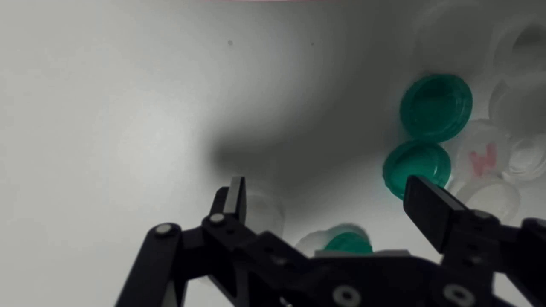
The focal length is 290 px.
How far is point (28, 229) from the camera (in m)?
0.175
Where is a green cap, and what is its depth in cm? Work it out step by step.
Location: (437, 100)
Edge pixels: (400, 108), (471, 108)
Apparent size = 471 - 400 = 71 px
Physical size ≈ 4.2 cm
Distance from the camera = focal length × physical size / apparent size = 290 × 4.2 / 71 = 17.2 cm
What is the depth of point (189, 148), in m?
0.172
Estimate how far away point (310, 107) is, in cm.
17.3
